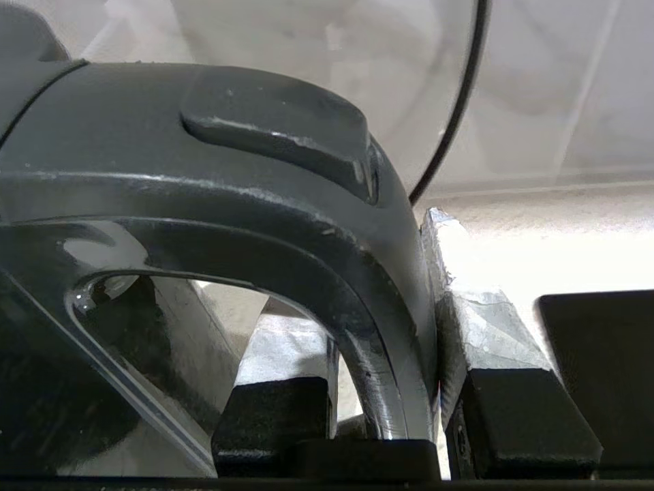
the point at (445, 163) z distance from camera = 0.31 meters
the point at (612, 314) distance to camera = 0.30 meters
the point at (528, 438) range from camera = 0.07 meters
the point at (429, 118) distance from the point at (528, 438) = 0.25 meters
measured distance the point at (612, 314) to the point at (579, 346) = 0.04 meters
the point at (610, 131) range from camera = 0.29 meters
